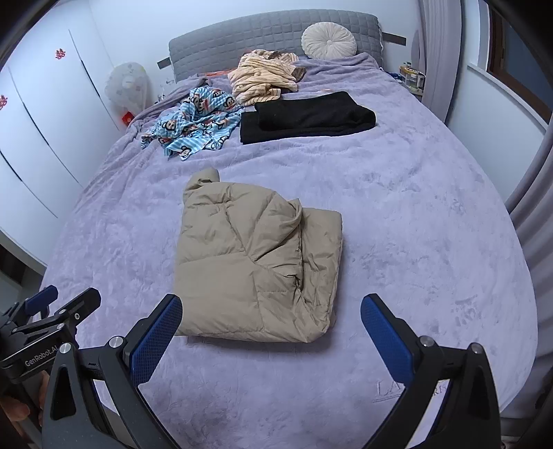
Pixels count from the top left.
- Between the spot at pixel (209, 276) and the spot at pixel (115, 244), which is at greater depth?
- The spot at pixel (115, 244)
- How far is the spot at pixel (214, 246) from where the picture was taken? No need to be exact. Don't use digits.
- Thirty centimetres
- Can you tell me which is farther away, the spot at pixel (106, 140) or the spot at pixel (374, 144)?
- The spot at pixel (106, 140)
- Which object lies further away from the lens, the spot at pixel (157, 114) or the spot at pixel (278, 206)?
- The spot at pixel (157, 114)
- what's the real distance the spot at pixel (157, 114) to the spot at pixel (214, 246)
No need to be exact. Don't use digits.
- One hundred twenty centimetres
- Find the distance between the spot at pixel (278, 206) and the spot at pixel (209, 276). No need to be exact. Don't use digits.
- Fourteen centimetres
